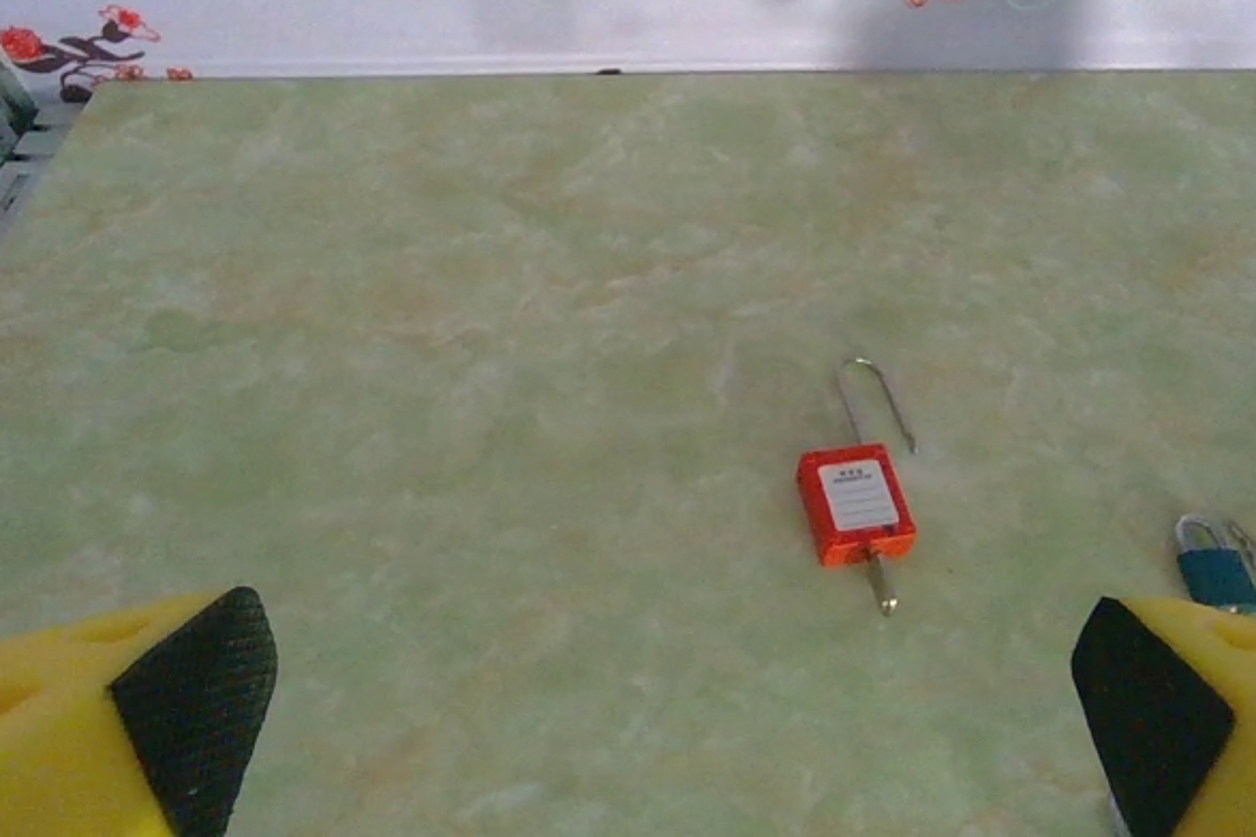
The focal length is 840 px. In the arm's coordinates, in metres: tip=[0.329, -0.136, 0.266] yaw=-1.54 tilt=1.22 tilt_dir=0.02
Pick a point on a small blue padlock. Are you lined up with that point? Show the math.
Small blue padlock: at (1216, 579)
Where the gripper would land, going straight down: below the image
Offset right in the image: about 0.233 m
Offset up in the image: about 0.111 m
Image right, in the arm's axes = (cos(yaw), sin(yaw)) = (cos(-1.54), sin(-1.54)) = (0.031, -1.000)
Image up, in the arm's axes = (-sin(yaw), cos(yaw)) = (1.000, 0.031)
Move = offset right * image right + offset up * image up = 0.233 * (0.031, -1.000) + 0.111 * (1.000, 0.031) = (0.118, -0.230) m
Goal = tip + move = (0.329, -0.136) + (0.118, -0.230) = (0.447, -0.366) m
Distance to move = sqrt(0.118^2 + (-0.230)^2) = 0.259 m
Lined up (within 0.02 m)? 0.259 >= 0.02, so no
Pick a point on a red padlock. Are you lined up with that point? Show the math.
Red padlock: at (850, 484)
Where the gripper would land, going straight down: below the image
Offset right in the image: about 0.080 m
Offset up in the image: about 0.143 m
Image right, in the arm's axes = (cos(yaw), sin(yaw)) = (cos(-1.54), sin(-1.54)) = (0.031, -1.000)
Image up, in the arm's axes = (-sin(yaw), cos(yaw)) = (1.000, 0.031)
Move = offset right * image right + offset up * image up = 0.080 * (0.031, -1.000) + 0.143 * (1.000, 0.031) = (0.145, -0.076) m
Goal = tip + move = (0.329, -0.136) + (0.145, -0.076) = (0.474, -0.212) m
Distance to move = sqrt(0.145^2 + (-0.076)^2) = 0.164 m
Lined up (within 0.02 m)? 0.164 >= 0.02, so no
